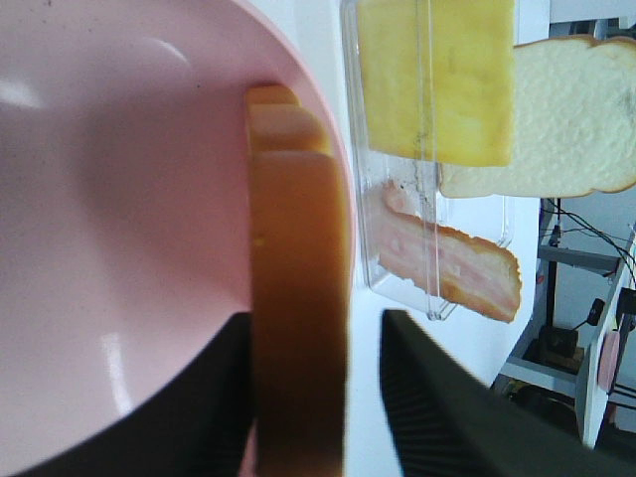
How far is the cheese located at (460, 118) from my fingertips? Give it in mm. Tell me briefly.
Something like 154 mm.
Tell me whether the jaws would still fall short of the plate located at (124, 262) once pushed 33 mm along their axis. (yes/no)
yes
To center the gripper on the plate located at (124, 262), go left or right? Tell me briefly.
Left, judging by the image.
